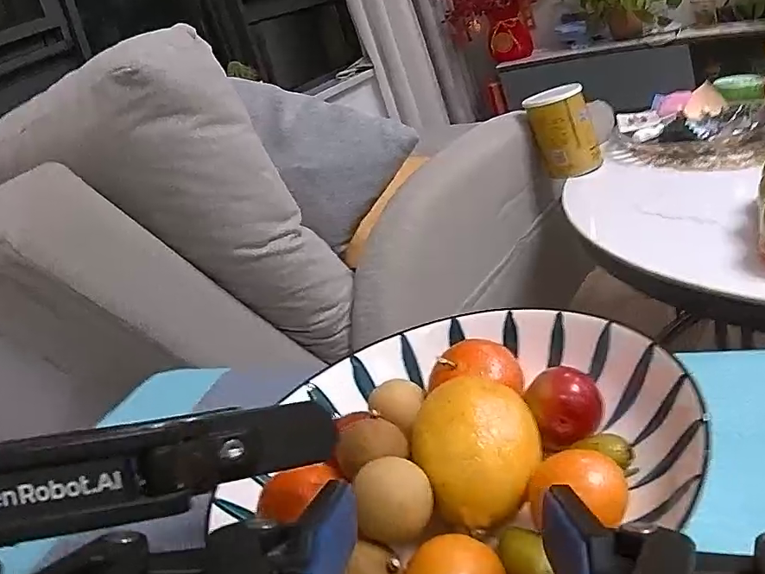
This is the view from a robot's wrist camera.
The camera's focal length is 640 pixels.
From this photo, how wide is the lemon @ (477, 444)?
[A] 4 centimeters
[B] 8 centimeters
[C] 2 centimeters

A

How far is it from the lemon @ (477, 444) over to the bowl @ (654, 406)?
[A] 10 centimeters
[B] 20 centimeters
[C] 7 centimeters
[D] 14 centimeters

C

